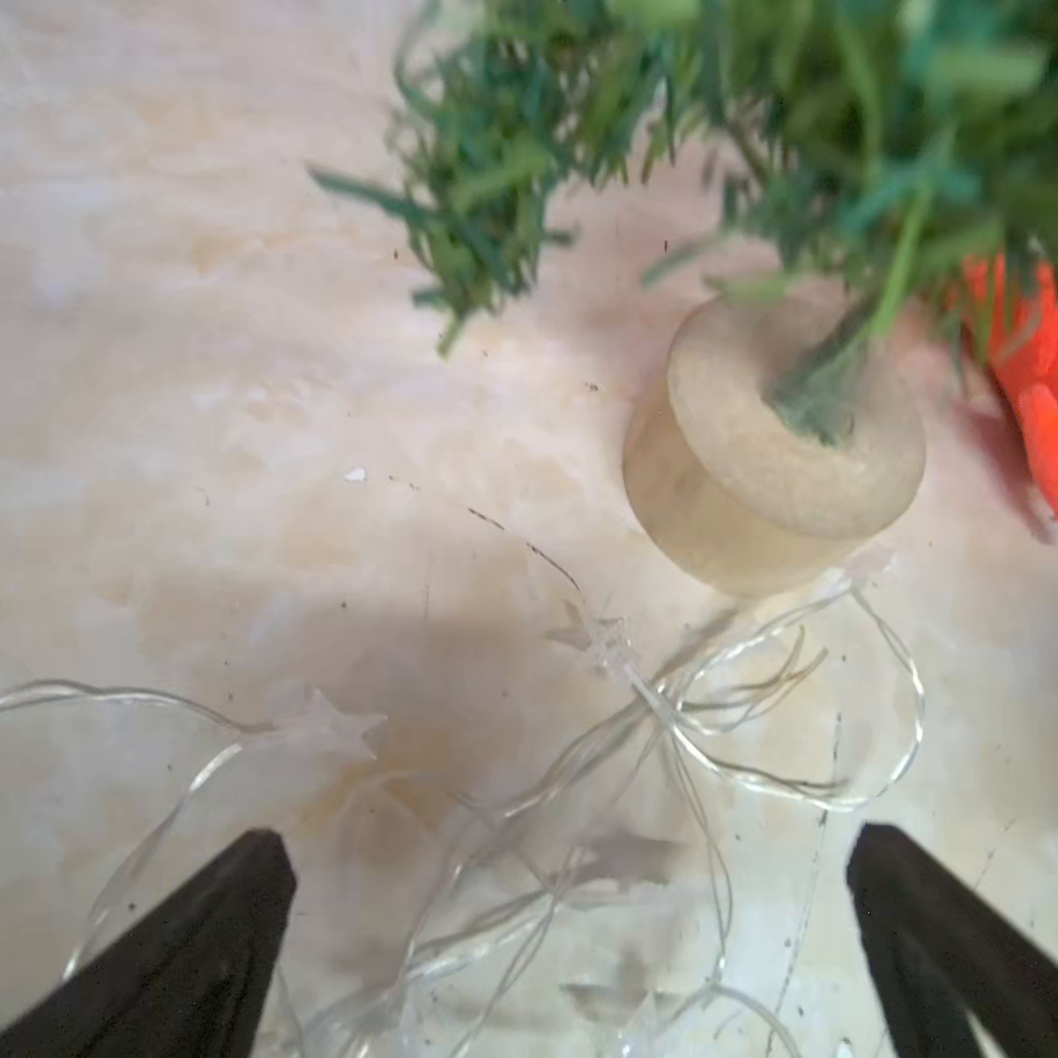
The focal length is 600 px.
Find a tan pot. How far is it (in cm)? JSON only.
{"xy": [755, 504], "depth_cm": 17.9}
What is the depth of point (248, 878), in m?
0.092
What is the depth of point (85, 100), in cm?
25.6
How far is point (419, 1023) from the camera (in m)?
0.151
